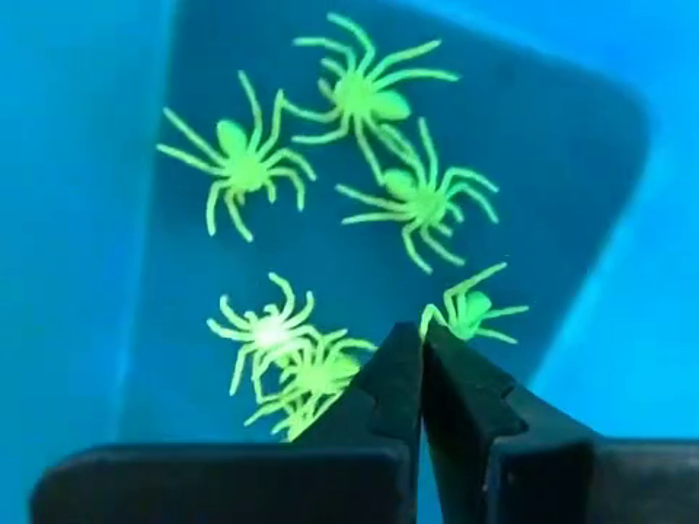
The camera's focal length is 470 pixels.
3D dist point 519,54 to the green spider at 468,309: 0.06 m
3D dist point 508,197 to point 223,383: 0.09 m
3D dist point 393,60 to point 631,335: 0.09 m
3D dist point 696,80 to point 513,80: 0.04 m
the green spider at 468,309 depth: 0.12 m
